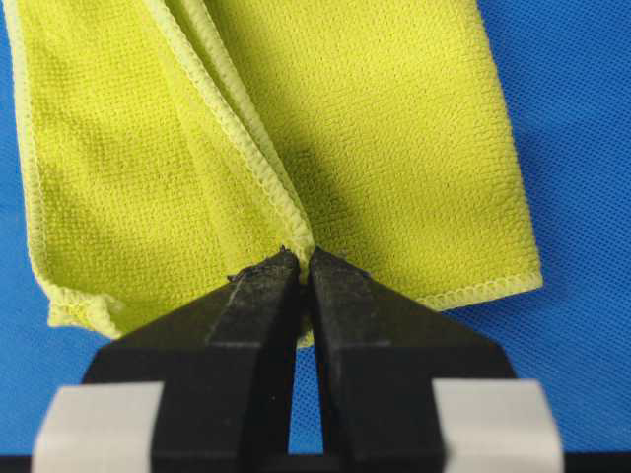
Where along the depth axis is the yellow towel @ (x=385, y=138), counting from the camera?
18.8 cm from the camera.
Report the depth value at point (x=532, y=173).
Maybe 20.4 cm.
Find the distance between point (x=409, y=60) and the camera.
Approximately 19.0 cm.
